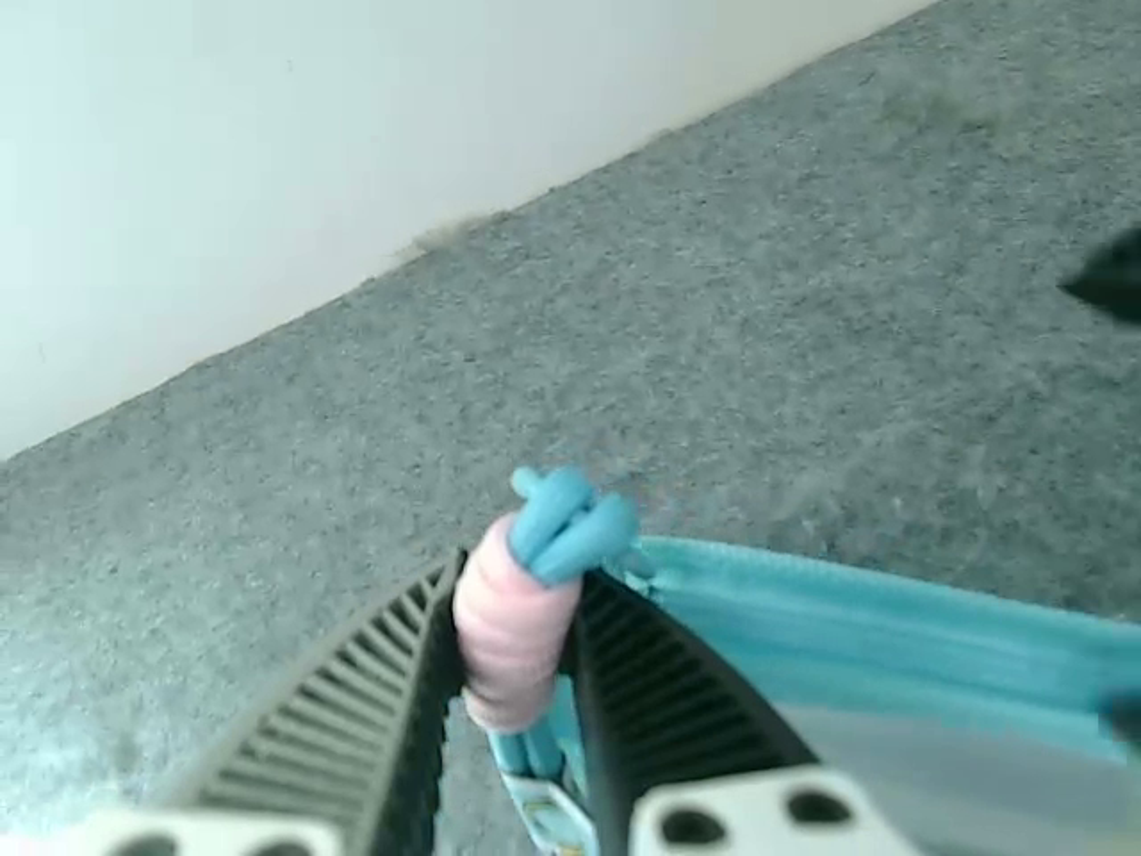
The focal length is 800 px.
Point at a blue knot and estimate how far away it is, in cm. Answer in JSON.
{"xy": [566, 521], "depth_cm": 9.5}
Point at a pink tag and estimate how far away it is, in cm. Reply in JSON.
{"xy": [514, 639], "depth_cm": 9.7}
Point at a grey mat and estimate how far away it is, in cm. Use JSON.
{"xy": [803, 268], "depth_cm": 38.1}
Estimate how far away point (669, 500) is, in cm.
32.3
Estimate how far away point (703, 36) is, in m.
0.45
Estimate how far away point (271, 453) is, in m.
0.40
